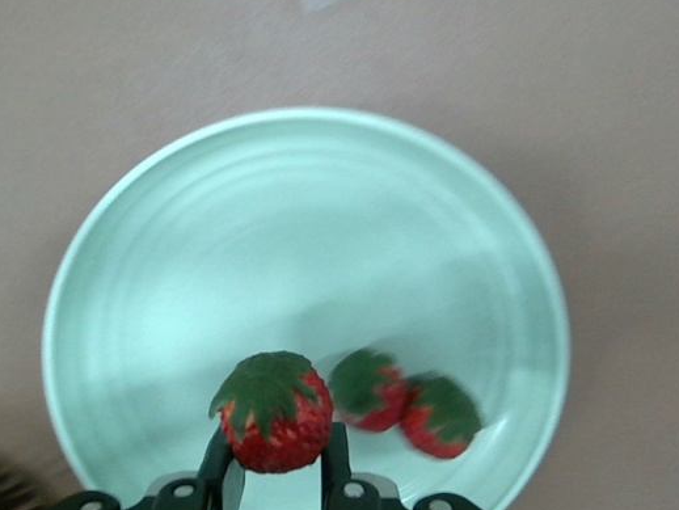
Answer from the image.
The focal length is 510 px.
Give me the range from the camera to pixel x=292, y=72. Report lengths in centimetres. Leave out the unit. 19.2
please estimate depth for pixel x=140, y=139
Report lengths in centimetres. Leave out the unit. 19.4
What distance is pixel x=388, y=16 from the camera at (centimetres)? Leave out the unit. 19.1
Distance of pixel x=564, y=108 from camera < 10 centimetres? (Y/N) N
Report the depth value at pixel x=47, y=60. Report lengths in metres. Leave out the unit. 0.185
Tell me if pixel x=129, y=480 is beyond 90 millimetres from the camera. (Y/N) Y
